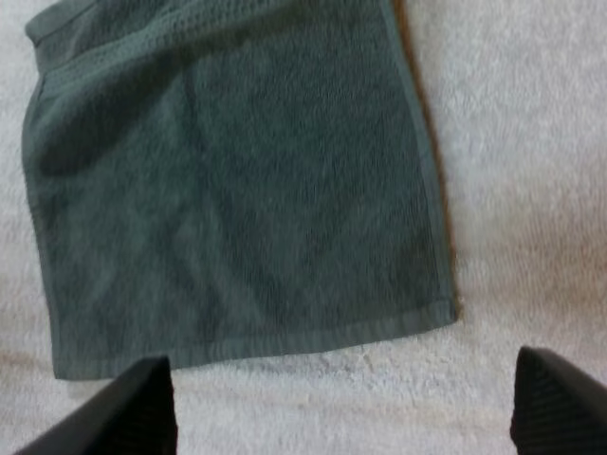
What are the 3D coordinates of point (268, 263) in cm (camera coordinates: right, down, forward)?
(-2.7, 1.8, 37.1)

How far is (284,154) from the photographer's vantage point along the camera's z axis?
1.207 feet

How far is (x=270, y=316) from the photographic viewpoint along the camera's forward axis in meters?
0.374

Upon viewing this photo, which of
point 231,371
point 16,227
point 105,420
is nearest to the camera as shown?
point 105,420

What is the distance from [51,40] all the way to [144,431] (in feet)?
1.449

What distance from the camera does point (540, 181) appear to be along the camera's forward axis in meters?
0.318

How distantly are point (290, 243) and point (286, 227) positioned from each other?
0.011 m

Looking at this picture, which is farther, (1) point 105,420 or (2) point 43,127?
(2) point 43,127

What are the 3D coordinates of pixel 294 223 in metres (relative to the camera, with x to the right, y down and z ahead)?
(-0.010, -0.008, 0.363)

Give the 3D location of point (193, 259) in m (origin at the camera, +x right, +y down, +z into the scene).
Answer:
(-0.080, 0.016, 0.395)

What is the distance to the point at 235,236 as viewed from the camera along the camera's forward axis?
38.1 centimetres

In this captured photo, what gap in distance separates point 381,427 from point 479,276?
0.108 metres

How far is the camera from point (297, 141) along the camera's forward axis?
0.364m

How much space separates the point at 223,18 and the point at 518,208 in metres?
0.224

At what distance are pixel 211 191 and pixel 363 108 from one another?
11.6cm

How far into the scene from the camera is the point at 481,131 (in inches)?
12.99

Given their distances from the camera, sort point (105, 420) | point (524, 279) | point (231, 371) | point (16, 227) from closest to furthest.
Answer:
1. point (105, 420)
2. point (524, 279)
3. point (231, 371)
4. point (16, 227)

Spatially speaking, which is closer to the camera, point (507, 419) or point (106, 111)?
point (507, 419)

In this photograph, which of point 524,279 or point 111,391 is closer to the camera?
point 111,391

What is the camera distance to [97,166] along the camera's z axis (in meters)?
0.431

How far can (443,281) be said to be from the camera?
0.333 metres

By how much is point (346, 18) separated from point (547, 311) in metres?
0.210

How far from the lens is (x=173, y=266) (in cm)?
40.2
